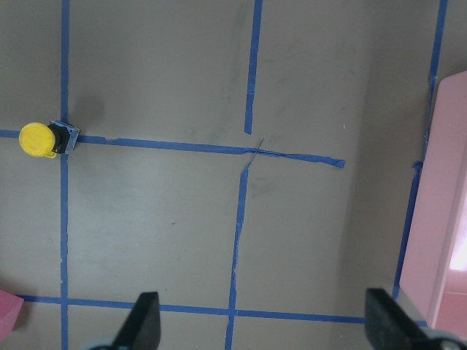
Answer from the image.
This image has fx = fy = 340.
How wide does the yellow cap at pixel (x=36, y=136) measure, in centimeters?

Probably around 3.9 centimeters.

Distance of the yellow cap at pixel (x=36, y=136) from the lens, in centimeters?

Approximately 37.2 centimeters.

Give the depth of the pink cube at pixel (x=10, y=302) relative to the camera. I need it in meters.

Its depth is about 0.468 meters.

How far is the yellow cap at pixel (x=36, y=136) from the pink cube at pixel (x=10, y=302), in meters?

roughly 0.258 meters

